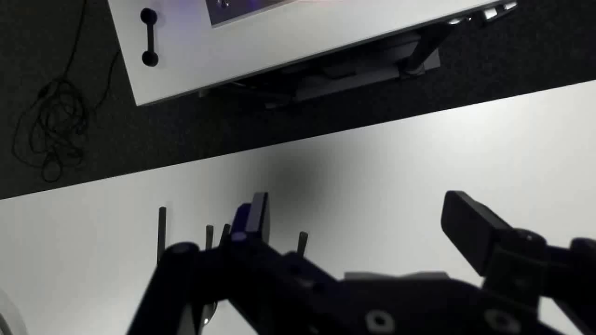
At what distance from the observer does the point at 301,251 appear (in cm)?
51.9

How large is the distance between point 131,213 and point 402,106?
38.23 inches

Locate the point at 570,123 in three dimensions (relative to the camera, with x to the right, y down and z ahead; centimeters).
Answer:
(35.3, -5.5, 40.6)

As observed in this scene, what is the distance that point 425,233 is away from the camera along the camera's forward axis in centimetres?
46.9

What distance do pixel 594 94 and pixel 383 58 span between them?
75.7 cm

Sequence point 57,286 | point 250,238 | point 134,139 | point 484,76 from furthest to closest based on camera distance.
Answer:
1. point 134,139
2. point 484,76
3. point 57,286
4. point 250,238

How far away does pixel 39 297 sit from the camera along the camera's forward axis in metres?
0.697

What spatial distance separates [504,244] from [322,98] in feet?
3.915

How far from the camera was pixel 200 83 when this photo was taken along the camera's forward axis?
1.714 feet

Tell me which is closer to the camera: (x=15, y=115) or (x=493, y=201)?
(x=493, y=201)

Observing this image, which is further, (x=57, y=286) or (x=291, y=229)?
(x=57, y=286)

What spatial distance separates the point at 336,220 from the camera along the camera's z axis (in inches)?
19.73

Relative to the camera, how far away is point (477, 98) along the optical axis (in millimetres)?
1115

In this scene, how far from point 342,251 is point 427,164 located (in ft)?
0.607

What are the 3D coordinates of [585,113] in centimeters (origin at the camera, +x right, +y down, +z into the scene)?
(36.7, -6.7, 40.1)

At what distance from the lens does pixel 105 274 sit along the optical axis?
0.640 metres

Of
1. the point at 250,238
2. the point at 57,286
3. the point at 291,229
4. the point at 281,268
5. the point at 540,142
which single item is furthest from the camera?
the point at 57,286

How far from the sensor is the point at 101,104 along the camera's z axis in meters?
1.566

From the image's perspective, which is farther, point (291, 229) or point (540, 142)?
point (291, 229)

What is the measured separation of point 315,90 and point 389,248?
85.0 centimetres

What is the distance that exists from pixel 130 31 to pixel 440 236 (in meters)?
0.599

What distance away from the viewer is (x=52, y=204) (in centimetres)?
65.3

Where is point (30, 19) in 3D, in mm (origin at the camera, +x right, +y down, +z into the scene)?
(-1344, -754, 1631)
